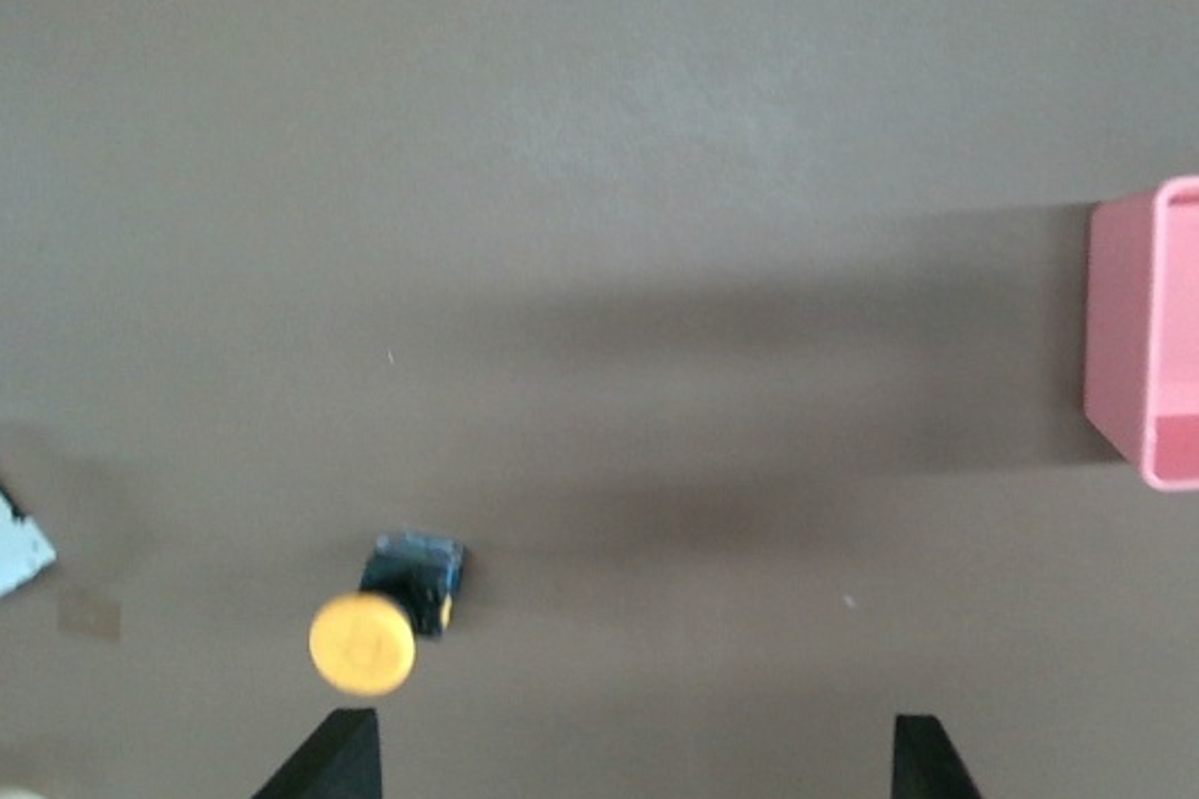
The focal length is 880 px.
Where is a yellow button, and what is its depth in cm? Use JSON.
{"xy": [364, 642], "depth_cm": 32.1}
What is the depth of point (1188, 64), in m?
0.34
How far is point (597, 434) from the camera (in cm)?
38.2
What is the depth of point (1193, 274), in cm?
36.1
